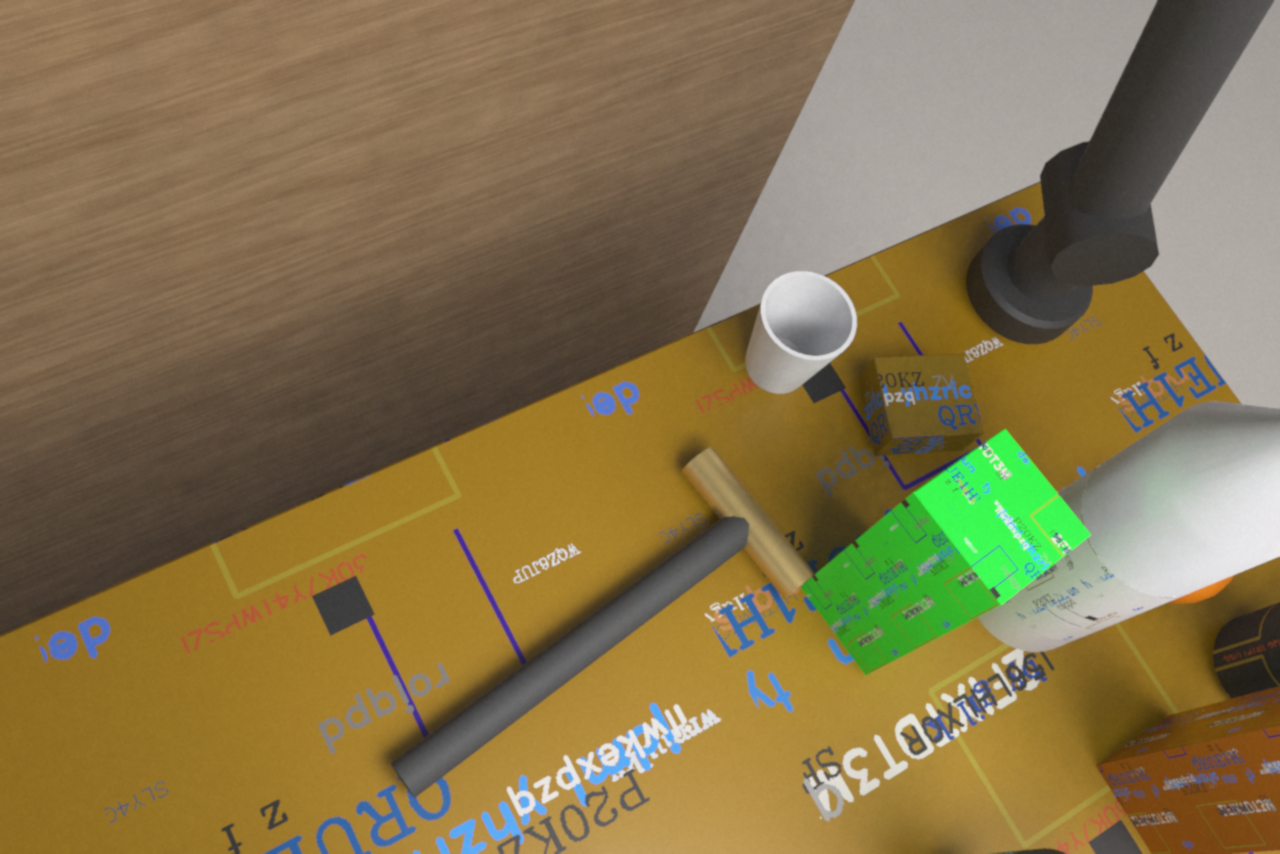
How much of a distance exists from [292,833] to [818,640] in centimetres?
35.0

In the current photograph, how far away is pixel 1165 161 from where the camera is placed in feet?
2.349

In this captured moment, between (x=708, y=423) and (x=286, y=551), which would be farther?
(x=708, y=423)

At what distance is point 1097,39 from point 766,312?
172.2 cm

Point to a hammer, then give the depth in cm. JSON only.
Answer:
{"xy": [616, 620], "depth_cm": 73.7}

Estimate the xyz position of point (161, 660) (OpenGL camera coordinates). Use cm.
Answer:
(-28.8, -14.1, -70.3)

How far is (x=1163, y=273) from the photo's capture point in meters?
2.024

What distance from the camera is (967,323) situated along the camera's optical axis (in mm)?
901

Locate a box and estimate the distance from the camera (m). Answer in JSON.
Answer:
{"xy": [945, 555], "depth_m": 0.620}

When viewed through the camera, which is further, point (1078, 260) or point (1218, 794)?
point (1078, 260)

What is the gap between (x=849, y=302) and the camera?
0.795 meters

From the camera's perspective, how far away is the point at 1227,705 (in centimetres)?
73.4

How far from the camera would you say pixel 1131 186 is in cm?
73.8

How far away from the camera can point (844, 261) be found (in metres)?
1.914

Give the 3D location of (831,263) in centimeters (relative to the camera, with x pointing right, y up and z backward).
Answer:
(31.3, 26.7, -190.8)

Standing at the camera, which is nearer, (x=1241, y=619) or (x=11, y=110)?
(x=11, y=110)

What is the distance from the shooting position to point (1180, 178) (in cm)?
211.4

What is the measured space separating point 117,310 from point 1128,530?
79.7cm

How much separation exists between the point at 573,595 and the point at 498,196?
507mm
